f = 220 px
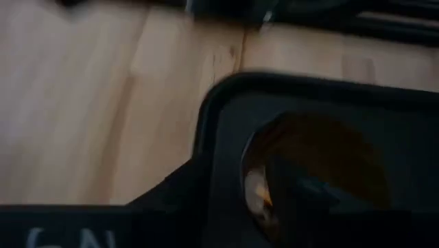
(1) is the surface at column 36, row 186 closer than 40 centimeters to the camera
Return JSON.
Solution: {"estimate": true}
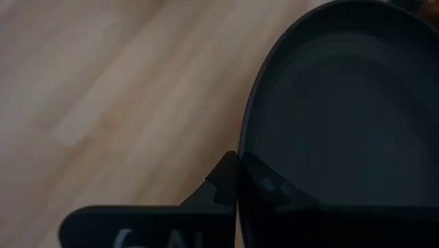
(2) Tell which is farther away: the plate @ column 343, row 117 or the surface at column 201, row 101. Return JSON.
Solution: {"estimate": "surface at column 201, row 101"}
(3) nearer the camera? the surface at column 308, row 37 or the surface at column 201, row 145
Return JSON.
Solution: {"estimate": "surface at column 308, row 37"}
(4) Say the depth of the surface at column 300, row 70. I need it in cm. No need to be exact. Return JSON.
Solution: {"estimate_cm": 13}
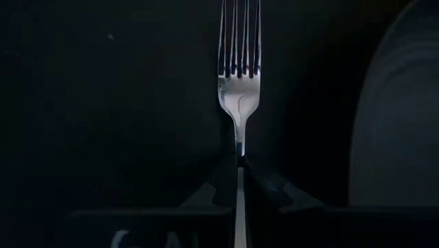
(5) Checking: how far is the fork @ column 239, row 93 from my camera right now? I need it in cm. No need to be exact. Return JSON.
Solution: {"estimate_cm": 11}
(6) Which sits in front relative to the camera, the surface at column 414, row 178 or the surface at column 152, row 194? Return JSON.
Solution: {"estimate": "surface at column 152, row 194"}
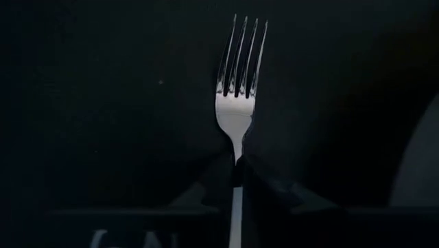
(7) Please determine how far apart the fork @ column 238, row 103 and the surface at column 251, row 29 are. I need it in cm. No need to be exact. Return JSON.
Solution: {"estimate_cm": 4}
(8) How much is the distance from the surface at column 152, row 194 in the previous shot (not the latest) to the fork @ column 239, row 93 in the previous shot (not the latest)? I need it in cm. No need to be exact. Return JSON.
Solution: {"estimate_cm": 6}
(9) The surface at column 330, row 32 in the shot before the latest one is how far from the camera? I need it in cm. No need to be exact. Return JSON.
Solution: {"estimate_cm": 14}
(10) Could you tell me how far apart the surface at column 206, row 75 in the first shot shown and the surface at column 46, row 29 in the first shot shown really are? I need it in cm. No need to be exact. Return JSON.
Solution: {"estimate_cm": 23}
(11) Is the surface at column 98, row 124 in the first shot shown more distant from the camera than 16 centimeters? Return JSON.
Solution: {"estimate": true}
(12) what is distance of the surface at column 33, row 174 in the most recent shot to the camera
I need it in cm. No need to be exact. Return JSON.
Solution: {"estimate_cm": 9}
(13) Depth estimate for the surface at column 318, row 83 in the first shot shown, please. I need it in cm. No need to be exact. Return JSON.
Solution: {"estimate_cm": 27}
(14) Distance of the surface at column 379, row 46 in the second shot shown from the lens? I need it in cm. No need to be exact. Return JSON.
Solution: {"estimate_cm": 15}
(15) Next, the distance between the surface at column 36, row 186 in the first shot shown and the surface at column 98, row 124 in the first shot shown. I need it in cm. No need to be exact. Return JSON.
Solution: {"estimate_cm": 8}
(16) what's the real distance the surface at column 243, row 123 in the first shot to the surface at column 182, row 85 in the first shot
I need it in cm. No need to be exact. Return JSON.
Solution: {"estimate_cm": 9}
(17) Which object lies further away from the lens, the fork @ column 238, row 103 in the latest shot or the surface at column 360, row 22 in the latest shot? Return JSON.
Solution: {"estimate": "surface at column 360, row 22 in the latest shot"}
